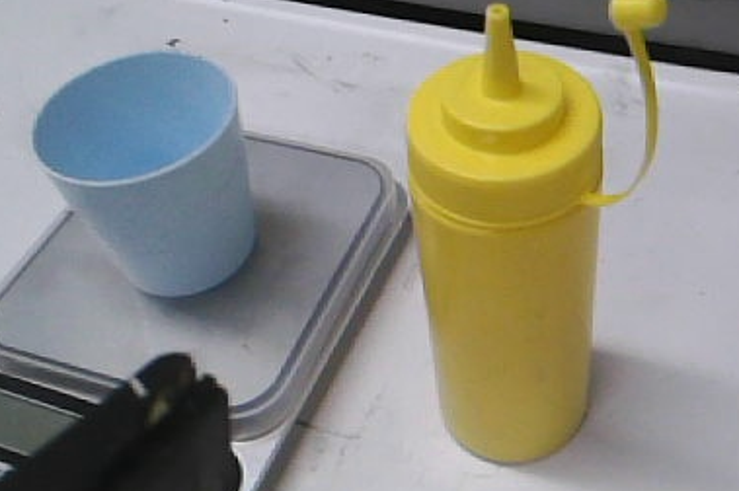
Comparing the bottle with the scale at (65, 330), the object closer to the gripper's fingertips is the bottle.
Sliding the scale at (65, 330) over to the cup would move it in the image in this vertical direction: up.
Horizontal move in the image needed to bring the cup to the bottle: right.
